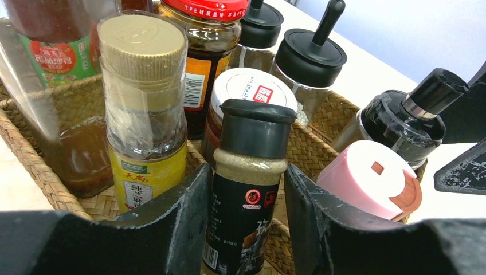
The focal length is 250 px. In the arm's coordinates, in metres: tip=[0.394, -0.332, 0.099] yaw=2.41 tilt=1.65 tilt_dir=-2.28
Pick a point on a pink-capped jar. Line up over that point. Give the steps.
Pink-capped jar: at (370, 180)
Spot straight below the gripper: (247, 169)
Gap right in the picture ~ 0.060 m
Gap up in the picture ~ -0.016 m
Picture right, in the arm's axes = (cos(yaw), sin(yaw)) = (cos(2.41), sin(2.41)) = (-0.744, 0.668)
Picture up, in the arm's axes = (-sin(yaw), cos(yaw)) = (-0.668, -0.744)
Move = gap right * picture right + gap up * picture up = 0.060 * (-0.744, 0.668) + (-0.016) * (-0.668, -0.744) = (-0.034, 0.052) m
New position = tip + move = (0.394, -0.332) + (-0.034, 0.052) = (0.360, -0.280) m
Length of the move = sqrt((-0.034)**2 + 0.052**2) = 0.062 m
Already lined up (within 0.02 m)? 0.062 >= 0.02, so no
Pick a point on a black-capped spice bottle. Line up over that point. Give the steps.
Black-capped spice bottle: at (249, 149)
Spot straight below the gripper: (247, 169)
Gap right in the picture ~ -0.007 m
Gap up in the picture ~ -0.014 m, ignoring height (the point only appears above the landing spot because of the viewpoint)
Picture right, in the arm's axes = (cos(yaw), sin(yaw)) = (cos(2.41), sin(2.41)) = (-0.744, 0.668)
Picture up, in the arm's axes = (-sin(yaw), cos(yaw)) = (-0.668, -0.744)
Move = gap right * picture right + gap up * picture up = -0.007 * (-0.744, 0.668) + (-0.014) * (-0.668, -0.744) = (0.015, 0.006) m
New position = tip + move = (0.394, -0.332) + (0.015, 0.006) = (0.409, -0.326) m
Length of the move = sqrt(0.015**2 + 0.006**2) = 0.016 m
Already lined up (within 0.02 m)? 0.016 < 0.02, so yes
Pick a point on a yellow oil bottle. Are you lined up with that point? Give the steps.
Yellow oil bottle: at (143, 102)
Spot straight below the gripper: (247, 169)
Gap right in the picture ~ -0.052 m
Gap up in the picture ~ -0.021 m, ignoring height (the point only appears above the landing spot because of the viewpoint)
Picture right, in the arm's axes = (cos(yaw), sin(yaw)) = (cos(2.41), sin(2.41)) = (-0.744, 0.668)
Picture up, in the arm's axes = (-sin(yaw), cos(yaw)) = (-0.668, -0.744)
Move = gap right * picture right + gap up * picture up = -0.052 * (-0.744, 0.668) + (-0.021) * (-0.668, -0.744) = (0.053, -0.019) m
New position = tip + move = (0.394, -0.332) + (0.053, -0.019) = (0.447, -0.351) m
Length of the move = sqrt(0.053**2 + (-0.019)**2) = 0.056 m
Lined up (within 0.02 m)? 0.056 >= 0.02, so no
